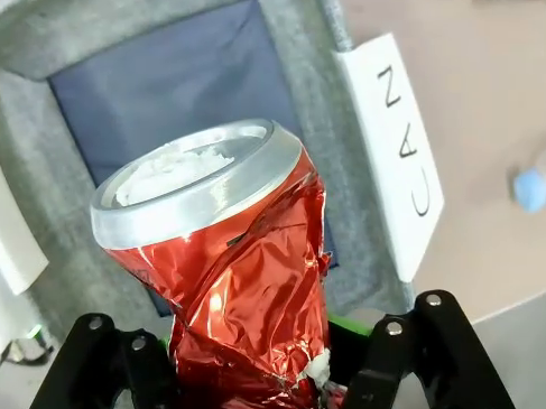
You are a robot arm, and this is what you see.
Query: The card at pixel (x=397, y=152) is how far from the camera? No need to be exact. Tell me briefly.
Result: About 8 in.
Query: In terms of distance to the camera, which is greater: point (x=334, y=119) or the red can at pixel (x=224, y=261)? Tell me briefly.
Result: Farther: point (x=334, y=119)
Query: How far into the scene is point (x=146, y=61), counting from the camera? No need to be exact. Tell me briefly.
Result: 10 in, roughly.
